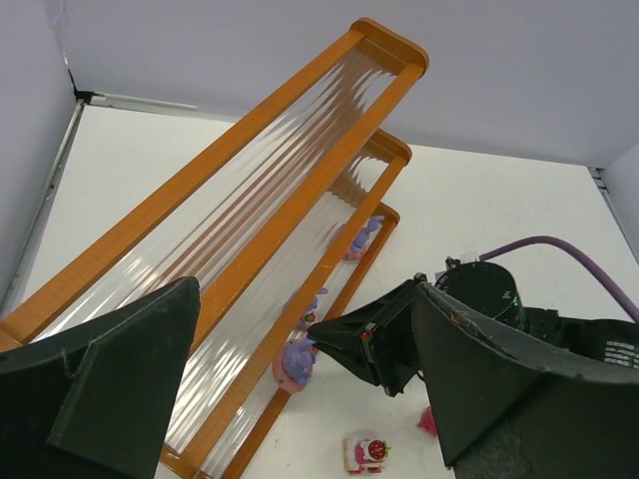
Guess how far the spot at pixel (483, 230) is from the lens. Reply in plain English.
I'd say 76.6 cm.
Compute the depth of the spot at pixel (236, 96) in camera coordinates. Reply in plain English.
74.7 cm.
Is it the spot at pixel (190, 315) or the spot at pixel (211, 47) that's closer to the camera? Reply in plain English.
The spot at pixel (190, 315) is in front.
